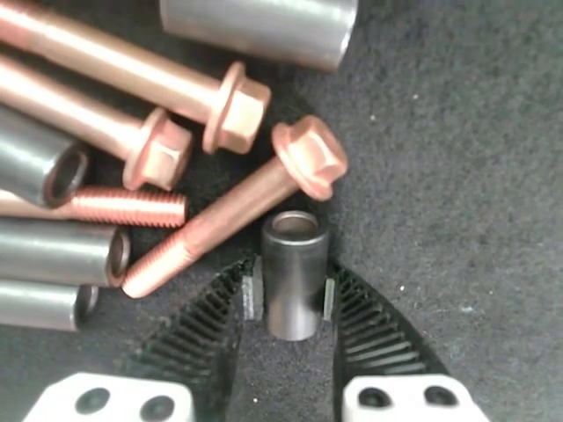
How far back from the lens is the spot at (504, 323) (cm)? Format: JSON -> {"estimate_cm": 13.1}
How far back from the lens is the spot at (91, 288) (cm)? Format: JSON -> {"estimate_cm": 13.2}
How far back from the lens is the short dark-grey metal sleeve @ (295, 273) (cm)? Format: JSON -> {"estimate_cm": 10.8}
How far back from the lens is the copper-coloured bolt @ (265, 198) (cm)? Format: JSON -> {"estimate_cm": 10.6}
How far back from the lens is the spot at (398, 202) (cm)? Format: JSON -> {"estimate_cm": 11.4}
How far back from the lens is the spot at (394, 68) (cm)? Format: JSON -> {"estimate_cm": 9.8}
